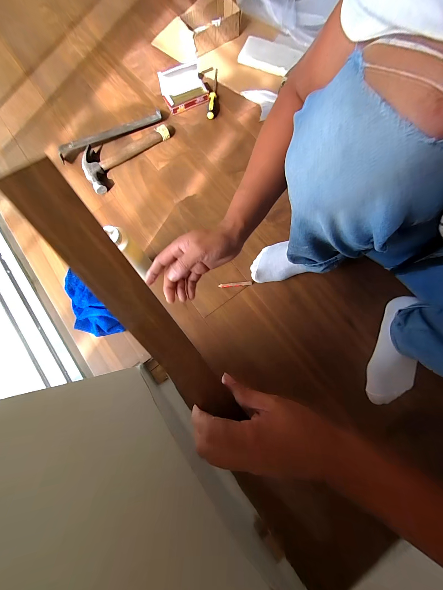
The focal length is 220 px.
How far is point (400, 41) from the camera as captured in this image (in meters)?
0.144

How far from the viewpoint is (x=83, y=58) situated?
75.2 cm

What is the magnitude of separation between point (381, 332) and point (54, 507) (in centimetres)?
83.3

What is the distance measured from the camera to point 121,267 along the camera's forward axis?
17.9cm

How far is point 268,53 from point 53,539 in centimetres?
135.6

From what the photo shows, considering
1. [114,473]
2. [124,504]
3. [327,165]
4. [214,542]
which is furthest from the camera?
[114,473]

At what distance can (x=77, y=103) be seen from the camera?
718 mm

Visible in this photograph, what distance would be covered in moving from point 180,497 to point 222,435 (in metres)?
0.455

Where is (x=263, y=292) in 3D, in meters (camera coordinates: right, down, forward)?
(0.108, -0.007, 0.586)

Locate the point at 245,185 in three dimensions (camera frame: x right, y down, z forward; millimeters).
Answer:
(35, -168, 344)

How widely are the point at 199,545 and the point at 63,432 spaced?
43.1 centimetres

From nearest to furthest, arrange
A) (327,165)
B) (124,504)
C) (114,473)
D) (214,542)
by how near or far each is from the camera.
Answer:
(327,165) → (214,542) → (124,504) → (114,473)

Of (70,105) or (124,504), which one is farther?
(70,105)

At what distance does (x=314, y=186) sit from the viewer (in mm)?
198

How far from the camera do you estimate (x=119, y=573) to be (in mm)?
363

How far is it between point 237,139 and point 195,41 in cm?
33.6

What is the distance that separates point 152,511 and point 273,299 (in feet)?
1.807

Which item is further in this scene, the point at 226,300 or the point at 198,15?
the point at 198,15

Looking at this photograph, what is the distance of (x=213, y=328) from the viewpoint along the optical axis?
22.56 inches

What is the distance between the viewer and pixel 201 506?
48.2 cm

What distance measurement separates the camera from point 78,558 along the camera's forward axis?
0.386 metres

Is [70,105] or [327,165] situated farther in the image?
[70,105]

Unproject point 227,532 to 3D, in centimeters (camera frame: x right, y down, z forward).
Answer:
(0.9, 47.3, 43.9)
